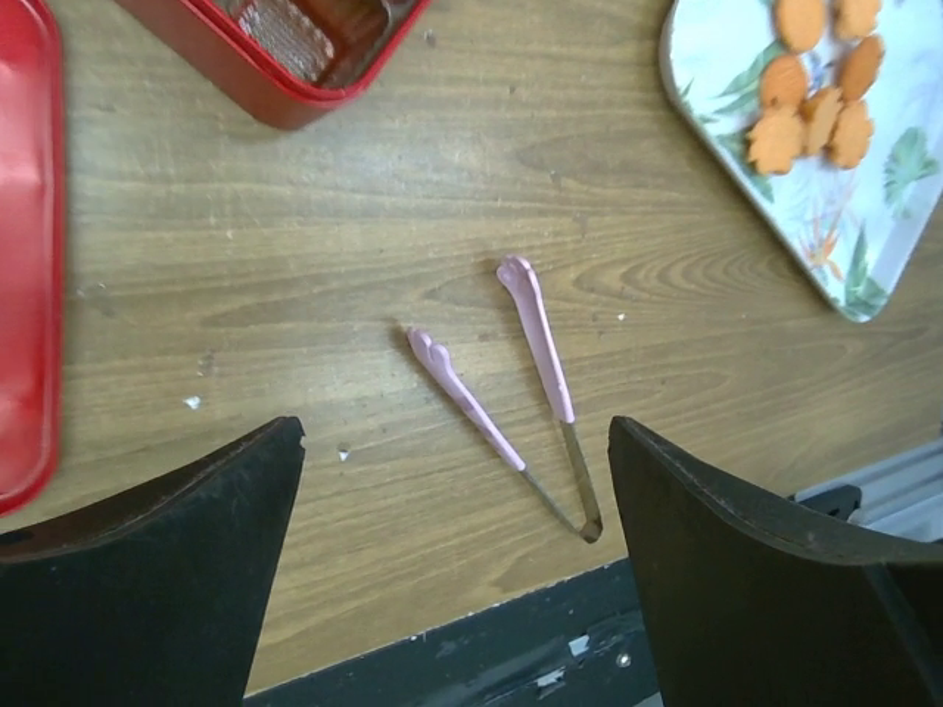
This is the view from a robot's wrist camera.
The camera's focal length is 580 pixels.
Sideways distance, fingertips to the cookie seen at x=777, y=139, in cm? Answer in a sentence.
The side offset from the fingertips to the cookie seen at x=777, y=139 works out to 19.4 cm right.

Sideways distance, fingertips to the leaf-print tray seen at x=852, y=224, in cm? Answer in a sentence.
The side offset from the fingertips to the leaf-print tray seen at x=852, y=224 works out to 29.6 cm right.

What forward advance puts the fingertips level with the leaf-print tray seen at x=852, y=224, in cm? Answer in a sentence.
Measured along the approach axis, the fingertips are short of the leaf-print tray seen at x=852, y=224 by 28.0 cm.

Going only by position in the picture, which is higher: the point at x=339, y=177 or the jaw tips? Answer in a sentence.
The point at x=339, y=177 is higher in the picture.

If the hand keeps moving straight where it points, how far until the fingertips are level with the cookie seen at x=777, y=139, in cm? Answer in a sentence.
The cookie seen at x=777, y=139 lies ahead of the gripper tips, along the gripper axis, by 25.2 cm.

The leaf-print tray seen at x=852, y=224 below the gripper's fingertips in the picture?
No.

